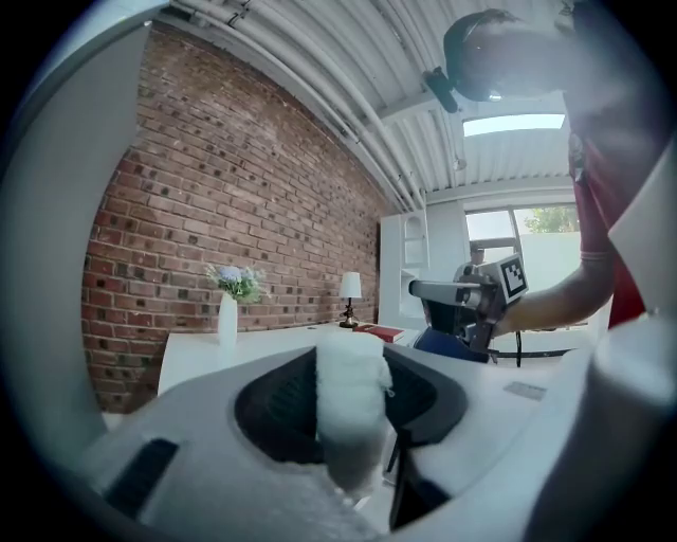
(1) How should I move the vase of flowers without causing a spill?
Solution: Grip the vase firmly around its body, keep it upright, and move it slowly.
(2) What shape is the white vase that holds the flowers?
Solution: Tall and slender
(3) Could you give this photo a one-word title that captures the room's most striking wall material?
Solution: Brickwork
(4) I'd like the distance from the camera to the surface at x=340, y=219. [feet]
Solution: 4.4 ft
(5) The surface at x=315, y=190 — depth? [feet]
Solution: 3.7 ft
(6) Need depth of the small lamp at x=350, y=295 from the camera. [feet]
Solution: 3.4 ft
